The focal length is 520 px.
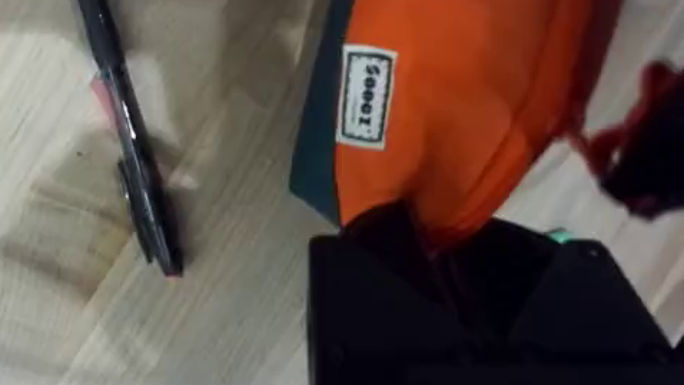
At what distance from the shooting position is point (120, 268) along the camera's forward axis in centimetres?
22.7

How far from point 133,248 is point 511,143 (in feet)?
0.533

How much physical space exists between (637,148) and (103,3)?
0.188 metres

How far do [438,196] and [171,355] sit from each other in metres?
0.151

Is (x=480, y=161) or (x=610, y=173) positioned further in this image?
(x=480, y=161)

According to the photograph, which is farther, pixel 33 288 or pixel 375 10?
pixel 33 288

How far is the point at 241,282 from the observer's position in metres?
0.250

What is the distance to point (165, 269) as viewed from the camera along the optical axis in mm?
226

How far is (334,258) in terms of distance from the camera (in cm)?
15.4

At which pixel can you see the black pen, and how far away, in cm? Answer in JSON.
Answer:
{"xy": [125, 138], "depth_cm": 20.9}

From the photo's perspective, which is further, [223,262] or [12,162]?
[223,262]

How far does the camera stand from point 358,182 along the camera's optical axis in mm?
203

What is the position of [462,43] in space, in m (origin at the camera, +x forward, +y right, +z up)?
(0.178, 0.040, 0.050)

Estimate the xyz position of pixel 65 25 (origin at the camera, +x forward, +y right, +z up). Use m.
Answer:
(0.198, -0.110, 0.067)

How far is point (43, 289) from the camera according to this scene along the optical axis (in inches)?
8.51

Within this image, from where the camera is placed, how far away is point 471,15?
0.578ft

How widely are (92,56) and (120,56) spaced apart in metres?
0.012

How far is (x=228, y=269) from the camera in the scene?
24.6 cm
